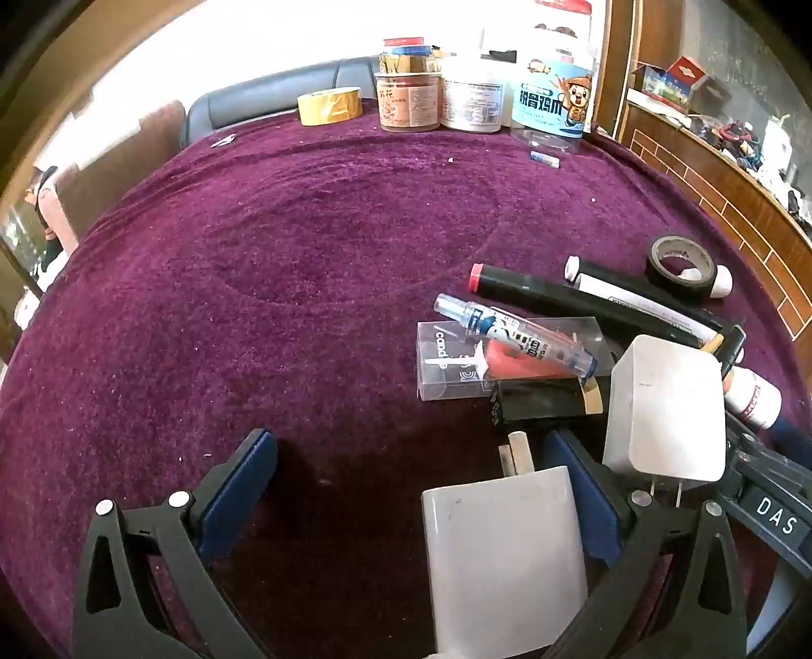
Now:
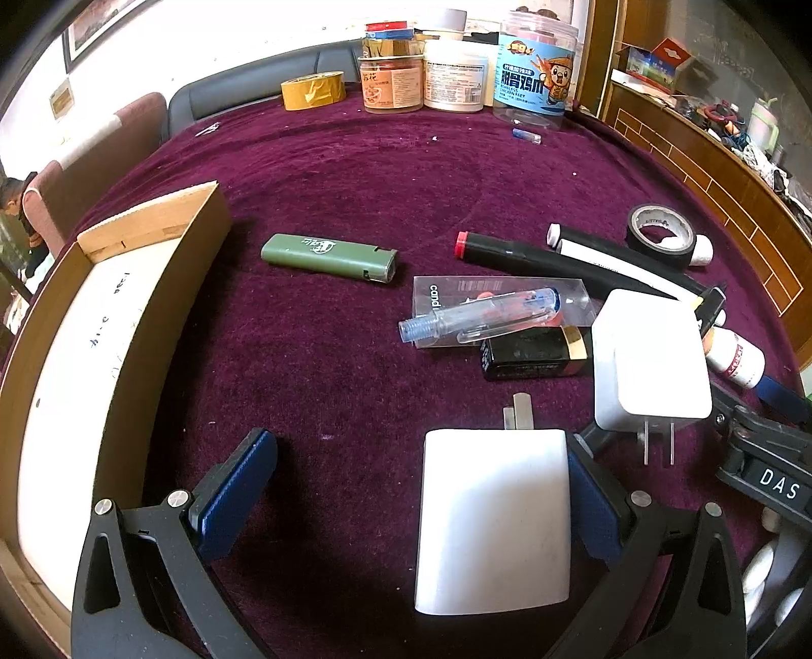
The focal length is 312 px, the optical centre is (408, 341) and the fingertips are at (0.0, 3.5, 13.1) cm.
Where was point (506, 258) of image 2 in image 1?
[522, 295]
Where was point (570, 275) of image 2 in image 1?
[587, 313]
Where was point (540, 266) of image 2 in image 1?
[558, 303]
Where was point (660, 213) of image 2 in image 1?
[680, 243]
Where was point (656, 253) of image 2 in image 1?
[676, 286]
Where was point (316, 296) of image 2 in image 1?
[320, 329]
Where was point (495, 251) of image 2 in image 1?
[511, 286]
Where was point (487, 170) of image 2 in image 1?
[504, 196]
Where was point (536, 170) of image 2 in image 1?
[554, 196]
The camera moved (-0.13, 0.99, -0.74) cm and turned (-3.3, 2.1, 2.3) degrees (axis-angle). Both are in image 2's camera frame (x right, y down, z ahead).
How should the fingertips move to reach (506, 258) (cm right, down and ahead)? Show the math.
Match in image 1: (522, 295)
Lens distortion: too large to triangulate
Estimated depth ≈ 14.6 cm
Right of the camera ≈ 4.9 cm
Down from the camera ≈ -4.1 cm
Offset = (right, down, depth) − fingertips = (4.9, -4.1, 14.6) − (0.0, 3.5, 13.1) = (4.9, -7.6, 1.5) cm
Between the fingers? no
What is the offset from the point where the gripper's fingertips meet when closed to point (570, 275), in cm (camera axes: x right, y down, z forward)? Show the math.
Match in image 1: (587, 313)
Lens distortion: too large to triangulate
Estimated depth ≈ 14.0 cm
Right of the camera ≈ 8.2 cm
Down from the camera ≈ -3.4 cm
Offset = (right, down, depth) − fingertips = (8.2, -3.4, 14.0) − (0.0, 3.5, 13.1) = (8.2, -6.9, 0.9) cm
Between the fingers? no
